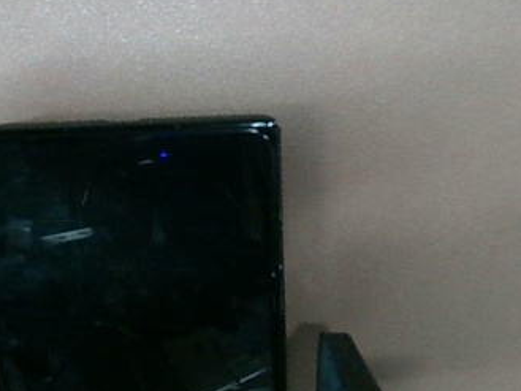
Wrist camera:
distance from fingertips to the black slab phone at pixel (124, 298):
1.4 in.
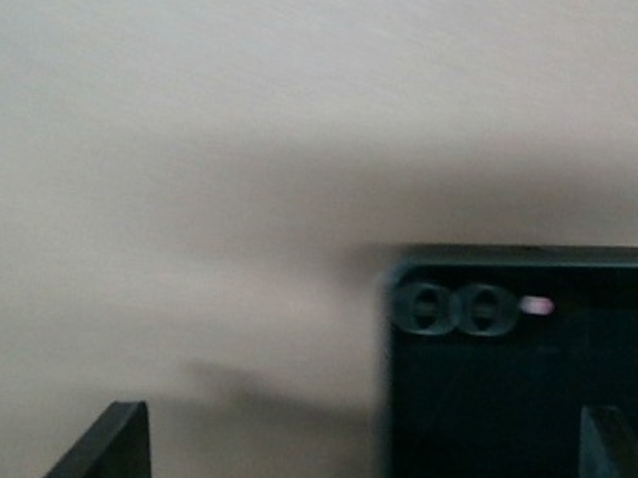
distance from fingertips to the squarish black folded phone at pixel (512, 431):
1.3 in.
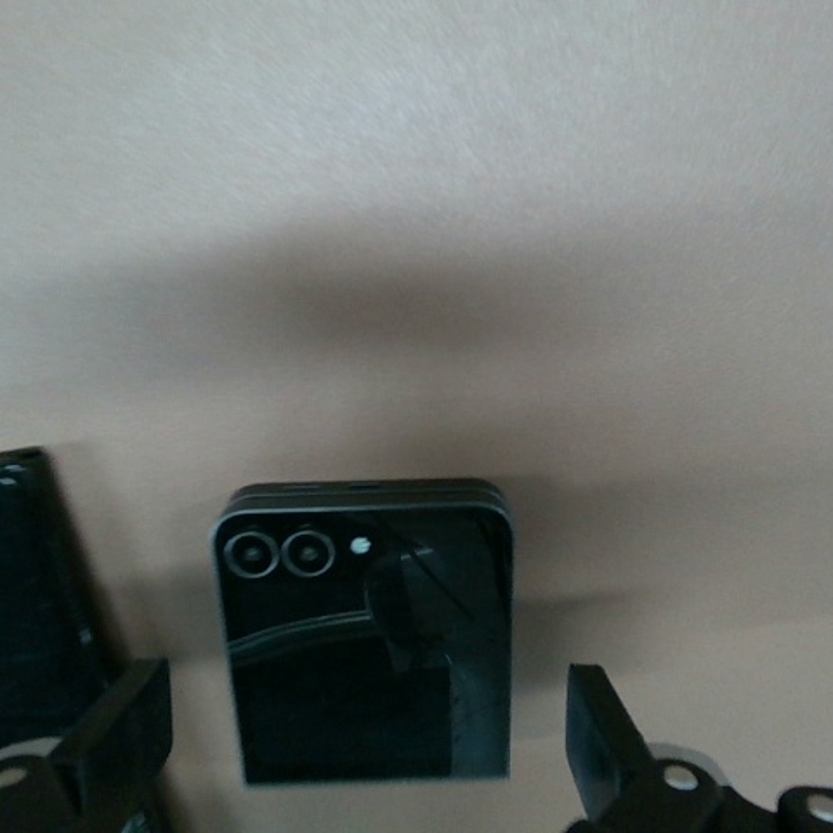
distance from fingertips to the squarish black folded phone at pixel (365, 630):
0.5 in.
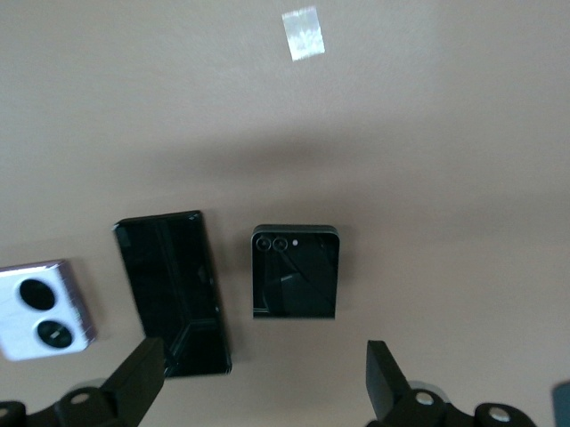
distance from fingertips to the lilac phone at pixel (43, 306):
9.2 in.
